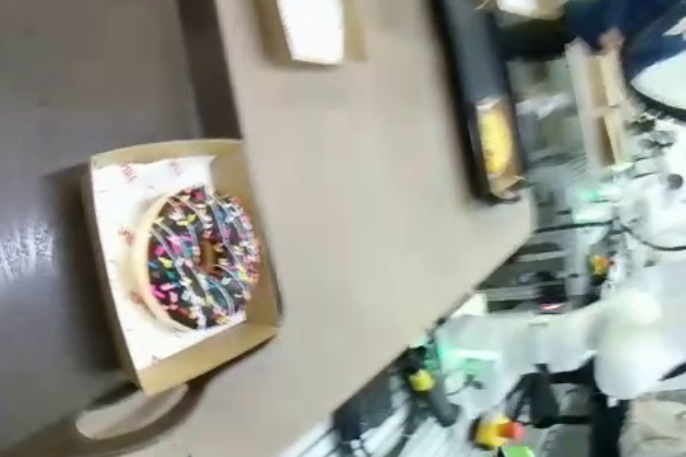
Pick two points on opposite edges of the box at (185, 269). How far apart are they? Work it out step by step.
Physical size ~ 15.0 cm
Opposite edges: (155, 145), (210, 370)
Size in the image = sqrt((210 - 155)**2 + (370 - 145)**2) = 232 px
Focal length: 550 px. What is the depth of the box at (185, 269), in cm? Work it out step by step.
Depth = focal length * physical size / size in the image = 550 * 15.0 / 232 = 35.6 cm
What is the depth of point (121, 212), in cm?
30.6
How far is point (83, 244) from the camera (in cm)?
30.3
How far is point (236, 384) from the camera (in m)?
0.41
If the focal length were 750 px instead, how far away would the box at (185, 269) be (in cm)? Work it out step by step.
Depth = focal length * physical size / size in the image = 750 * 15.0 / 232 = 48.5 cm
